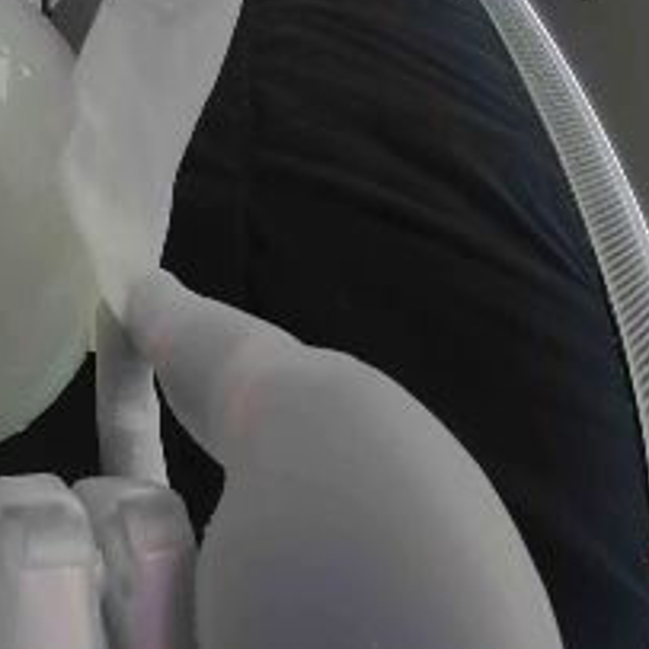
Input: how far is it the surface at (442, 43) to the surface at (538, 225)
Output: Somewhere around 71.3 centimetres.
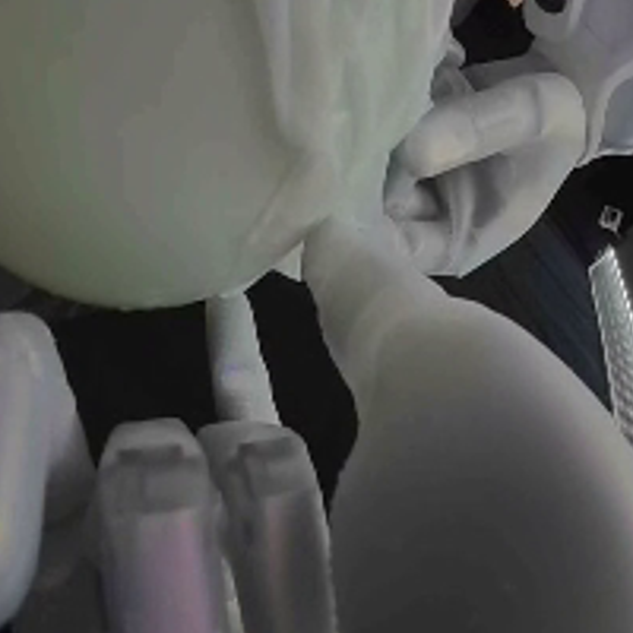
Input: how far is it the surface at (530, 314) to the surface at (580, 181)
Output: Somewhere around 141.3 centimetres.
